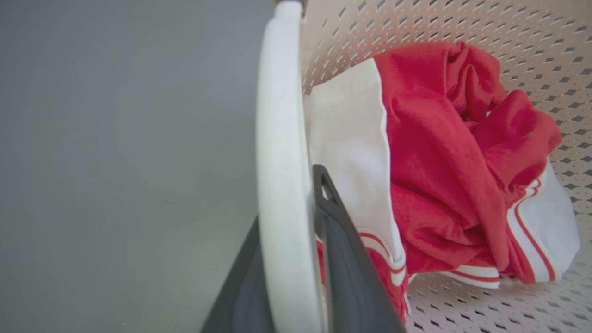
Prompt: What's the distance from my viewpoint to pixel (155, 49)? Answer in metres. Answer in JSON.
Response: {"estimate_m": 0.228}

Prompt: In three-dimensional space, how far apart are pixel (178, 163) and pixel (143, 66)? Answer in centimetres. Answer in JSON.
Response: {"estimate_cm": 10.7}

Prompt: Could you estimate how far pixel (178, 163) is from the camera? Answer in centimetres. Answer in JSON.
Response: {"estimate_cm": 22.2}

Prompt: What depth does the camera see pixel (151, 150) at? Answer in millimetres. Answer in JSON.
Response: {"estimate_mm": 219}

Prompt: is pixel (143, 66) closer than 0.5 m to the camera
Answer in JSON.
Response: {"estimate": true}

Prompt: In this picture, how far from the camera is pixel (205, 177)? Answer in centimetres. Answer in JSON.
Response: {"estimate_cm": 22.7}

